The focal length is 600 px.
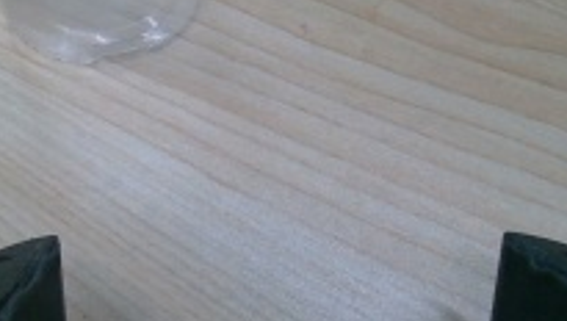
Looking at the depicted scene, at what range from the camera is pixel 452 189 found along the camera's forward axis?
12.4cm

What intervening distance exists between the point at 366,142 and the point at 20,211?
0.072m

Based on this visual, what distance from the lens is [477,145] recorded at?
131mm

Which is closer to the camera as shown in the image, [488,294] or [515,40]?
[488,294]

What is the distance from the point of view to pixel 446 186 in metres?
0.124

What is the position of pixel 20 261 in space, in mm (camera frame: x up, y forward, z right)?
(-13, 75, -35)

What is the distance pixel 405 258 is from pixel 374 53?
0.174 ft

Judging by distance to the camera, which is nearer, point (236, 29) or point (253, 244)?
point (253, 244)

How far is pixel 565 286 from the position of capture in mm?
74

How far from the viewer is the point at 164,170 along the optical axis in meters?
0.121

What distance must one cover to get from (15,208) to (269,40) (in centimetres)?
6.9

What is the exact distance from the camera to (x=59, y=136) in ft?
0.407

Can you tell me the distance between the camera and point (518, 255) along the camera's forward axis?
8.4 cm

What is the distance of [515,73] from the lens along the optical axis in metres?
0.144

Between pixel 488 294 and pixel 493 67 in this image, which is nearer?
pixel 488 294

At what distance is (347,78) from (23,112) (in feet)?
0.235

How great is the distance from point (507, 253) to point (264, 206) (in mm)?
48

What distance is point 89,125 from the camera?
12.6 centimetres

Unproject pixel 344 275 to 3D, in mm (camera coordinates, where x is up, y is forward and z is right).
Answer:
(-21, 111, 11)

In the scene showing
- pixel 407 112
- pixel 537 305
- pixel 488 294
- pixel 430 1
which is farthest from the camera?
pixel 430 1

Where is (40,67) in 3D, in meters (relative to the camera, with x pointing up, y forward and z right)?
(0.021, 0.135, -0.056)

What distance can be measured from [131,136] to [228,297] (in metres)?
0.042

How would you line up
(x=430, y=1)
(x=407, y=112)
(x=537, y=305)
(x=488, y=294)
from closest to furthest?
(x=537, y=305) → (x=488, y=294) → (x=407, y=112) → (x=430, y=1)
